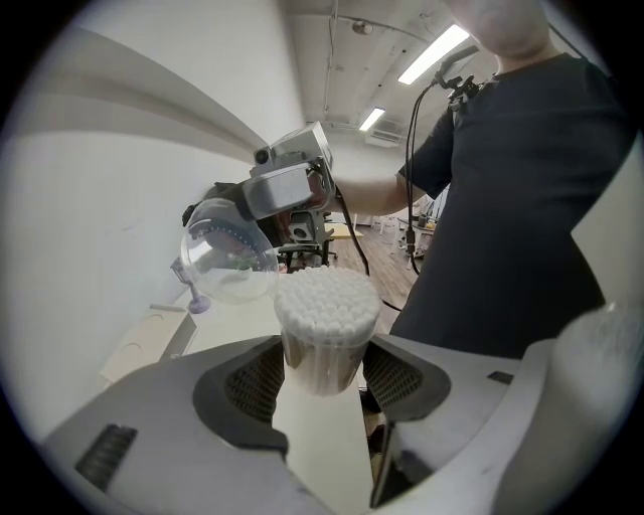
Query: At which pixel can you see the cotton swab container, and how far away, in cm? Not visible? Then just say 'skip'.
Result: <322, 337>, 6.9 cm
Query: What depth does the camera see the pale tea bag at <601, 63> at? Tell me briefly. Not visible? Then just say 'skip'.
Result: skip
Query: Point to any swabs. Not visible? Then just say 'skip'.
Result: <328, 299>
